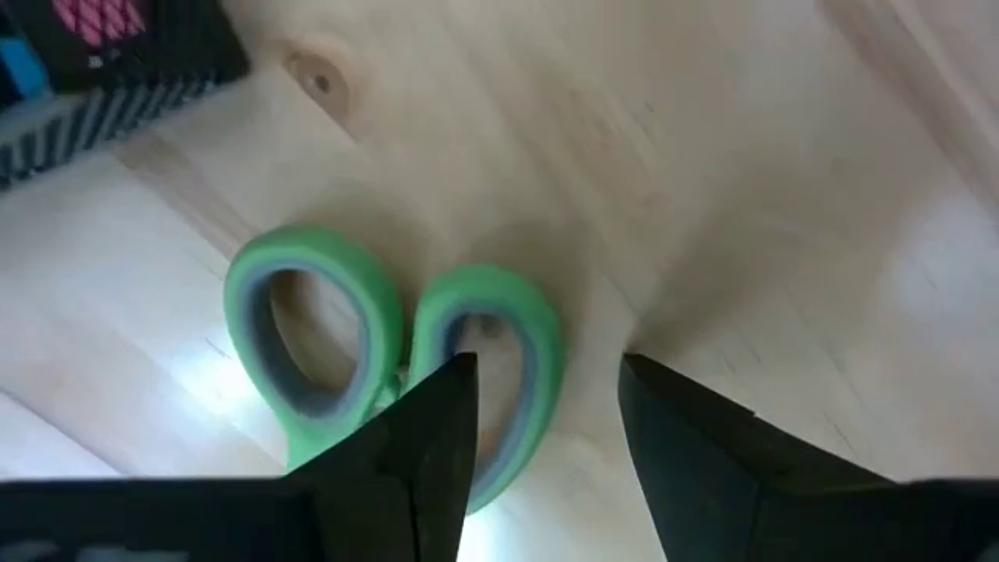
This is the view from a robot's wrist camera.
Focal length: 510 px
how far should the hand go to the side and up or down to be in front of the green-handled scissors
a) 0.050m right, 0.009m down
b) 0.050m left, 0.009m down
b
